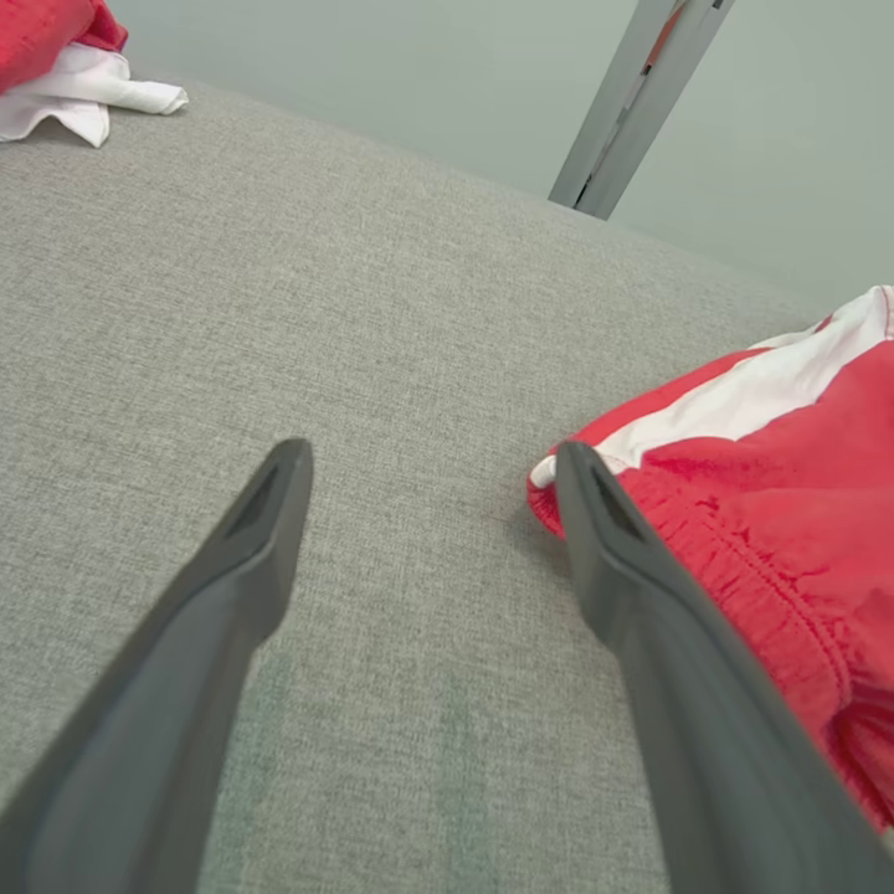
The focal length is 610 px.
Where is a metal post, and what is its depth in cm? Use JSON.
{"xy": [640, 101], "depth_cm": 59.9}
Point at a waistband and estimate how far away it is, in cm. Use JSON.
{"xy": [739, 582], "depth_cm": 15.1}
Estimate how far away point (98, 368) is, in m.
0.190
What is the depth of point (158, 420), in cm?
18.4
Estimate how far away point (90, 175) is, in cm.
25.3
